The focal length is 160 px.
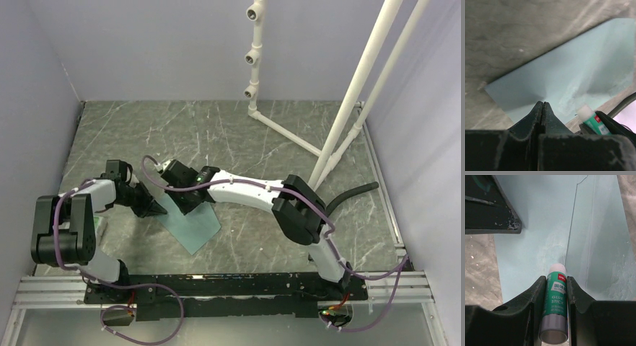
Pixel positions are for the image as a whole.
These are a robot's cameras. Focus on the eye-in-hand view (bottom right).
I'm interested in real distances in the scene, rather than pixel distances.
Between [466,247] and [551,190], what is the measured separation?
0.126m

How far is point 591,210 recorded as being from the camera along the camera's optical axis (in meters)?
0.158

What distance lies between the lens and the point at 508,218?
146mm

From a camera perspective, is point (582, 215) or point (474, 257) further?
point (474, 257)

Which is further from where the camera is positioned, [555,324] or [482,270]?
[482,270]

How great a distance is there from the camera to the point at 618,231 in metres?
0.160

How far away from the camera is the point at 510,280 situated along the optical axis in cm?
20.3

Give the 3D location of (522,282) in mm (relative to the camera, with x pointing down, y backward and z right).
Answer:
(28, -201, -35)

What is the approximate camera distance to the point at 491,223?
0.437ft

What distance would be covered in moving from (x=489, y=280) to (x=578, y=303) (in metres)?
0.162

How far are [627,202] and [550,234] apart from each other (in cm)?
8.7

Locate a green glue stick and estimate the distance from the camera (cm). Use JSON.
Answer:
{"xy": [555, 299], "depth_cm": 11.8}

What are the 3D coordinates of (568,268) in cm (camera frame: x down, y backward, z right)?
(1.0, -18.4, 2.2)

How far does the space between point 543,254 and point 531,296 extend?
3.68 inches

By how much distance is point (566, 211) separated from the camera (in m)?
0.163

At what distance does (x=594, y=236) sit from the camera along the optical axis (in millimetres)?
166

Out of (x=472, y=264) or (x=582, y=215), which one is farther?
(x=472, y=264)

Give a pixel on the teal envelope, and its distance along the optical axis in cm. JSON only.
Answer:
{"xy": [532, 239], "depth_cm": 17.9}

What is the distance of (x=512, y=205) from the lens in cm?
17.0
